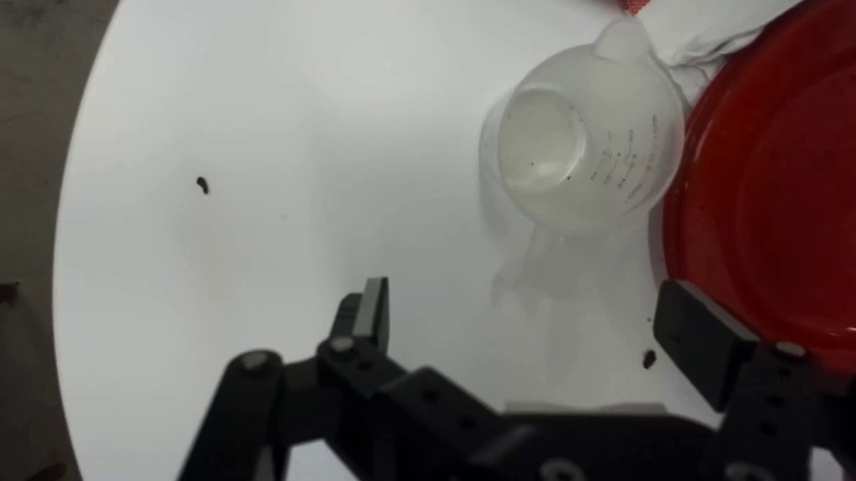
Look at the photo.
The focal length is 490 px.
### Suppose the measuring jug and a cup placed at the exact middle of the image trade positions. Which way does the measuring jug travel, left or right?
left

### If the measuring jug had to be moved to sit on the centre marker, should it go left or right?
left

